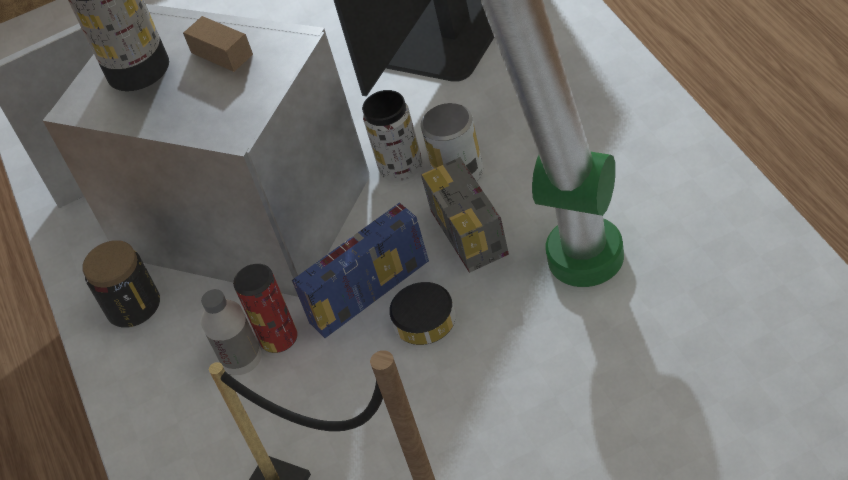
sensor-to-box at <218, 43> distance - 5.9 feet.
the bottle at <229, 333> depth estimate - 5.8 feet.
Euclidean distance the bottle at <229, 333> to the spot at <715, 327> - 2.0 feet.
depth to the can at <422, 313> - 5.9 feet.
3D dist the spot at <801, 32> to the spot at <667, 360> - 5.5 feet.
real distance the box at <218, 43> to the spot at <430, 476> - 2.2 feet.
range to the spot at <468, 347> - 5.9 feet.
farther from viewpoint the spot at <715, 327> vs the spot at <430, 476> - The spot at <715, 327>.
